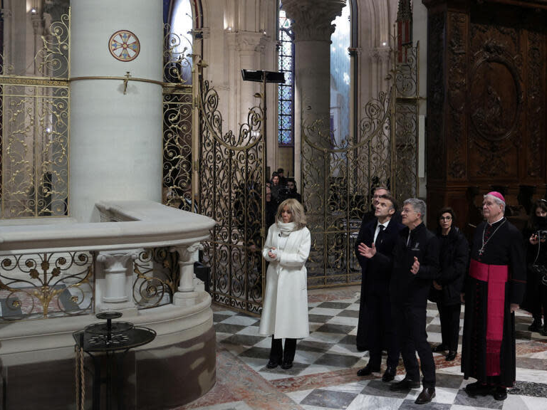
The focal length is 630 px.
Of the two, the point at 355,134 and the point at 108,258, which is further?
the point at 355,134

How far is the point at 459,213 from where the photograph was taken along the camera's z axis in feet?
31.3

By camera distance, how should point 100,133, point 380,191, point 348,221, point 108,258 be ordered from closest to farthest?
point 108,258, point 380,191, point 100,133, point 348,221

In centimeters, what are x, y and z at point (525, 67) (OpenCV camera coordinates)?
(404, -220, 1015)

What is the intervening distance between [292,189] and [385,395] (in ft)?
16.5

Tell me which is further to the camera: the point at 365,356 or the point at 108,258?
the point at 365,356

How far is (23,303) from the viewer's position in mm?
6311

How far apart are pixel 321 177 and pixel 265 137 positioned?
5075 mm

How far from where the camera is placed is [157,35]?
7457 millimetres

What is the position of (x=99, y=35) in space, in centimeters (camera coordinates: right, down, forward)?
(-194, -189, 707)

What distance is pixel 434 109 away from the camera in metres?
9.70

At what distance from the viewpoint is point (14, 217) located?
7.95 m

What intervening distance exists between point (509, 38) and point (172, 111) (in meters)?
5.50

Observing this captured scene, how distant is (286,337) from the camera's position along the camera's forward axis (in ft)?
18.3

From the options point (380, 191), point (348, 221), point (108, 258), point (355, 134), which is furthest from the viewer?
point (355, 134)

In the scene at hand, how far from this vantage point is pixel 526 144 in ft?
33.6

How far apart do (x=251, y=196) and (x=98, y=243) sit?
3482 mm

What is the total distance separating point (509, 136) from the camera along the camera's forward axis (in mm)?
10049

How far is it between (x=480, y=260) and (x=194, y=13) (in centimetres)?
1622

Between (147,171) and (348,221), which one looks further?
(348,221)

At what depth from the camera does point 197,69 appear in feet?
26.7

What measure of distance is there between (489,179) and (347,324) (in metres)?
3.85

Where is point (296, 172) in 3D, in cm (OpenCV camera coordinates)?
(78, -110, 2143)
